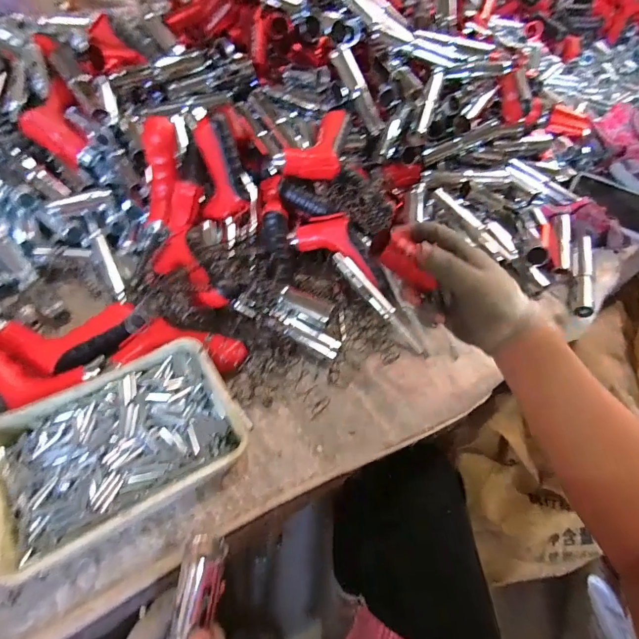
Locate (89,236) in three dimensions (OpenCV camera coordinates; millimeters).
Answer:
(-291, -105, 501)

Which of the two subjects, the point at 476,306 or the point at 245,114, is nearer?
the point at 476,306

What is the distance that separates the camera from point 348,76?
569mm

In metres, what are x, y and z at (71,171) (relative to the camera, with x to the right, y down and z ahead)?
(-0.317, -0.190, 0.506)

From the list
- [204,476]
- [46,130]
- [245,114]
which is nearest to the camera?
[204,476]

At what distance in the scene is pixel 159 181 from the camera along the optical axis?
49.7cm

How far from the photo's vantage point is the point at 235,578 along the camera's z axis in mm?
790

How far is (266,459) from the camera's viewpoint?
1.233 feet

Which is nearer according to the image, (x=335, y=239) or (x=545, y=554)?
(x=335, y=239)

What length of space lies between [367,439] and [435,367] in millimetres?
126

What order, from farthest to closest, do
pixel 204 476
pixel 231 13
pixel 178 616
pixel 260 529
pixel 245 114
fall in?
pixel 260 529, pixel 231 13, pixel 245 114, pixel 204 476, pixel 178 616

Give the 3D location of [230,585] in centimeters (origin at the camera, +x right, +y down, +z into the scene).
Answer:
(-17.6, 52.7, 78.1)

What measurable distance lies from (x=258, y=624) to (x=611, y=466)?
2.447 ft

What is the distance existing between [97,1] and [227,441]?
6.527 ft

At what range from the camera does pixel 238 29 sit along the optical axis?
2.055 ft

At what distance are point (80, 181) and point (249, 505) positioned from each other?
45.3 cm

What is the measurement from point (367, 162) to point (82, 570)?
0.58 m

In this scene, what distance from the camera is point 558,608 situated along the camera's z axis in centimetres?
77.2

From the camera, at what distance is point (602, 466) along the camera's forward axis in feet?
1.03

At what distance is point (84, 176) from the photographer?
509 millimetres

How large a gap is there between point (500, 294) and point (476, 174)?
40.7 centimetres

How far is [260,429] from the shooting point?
1.293ft

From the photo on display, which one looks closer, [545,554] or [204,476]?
[204,476]
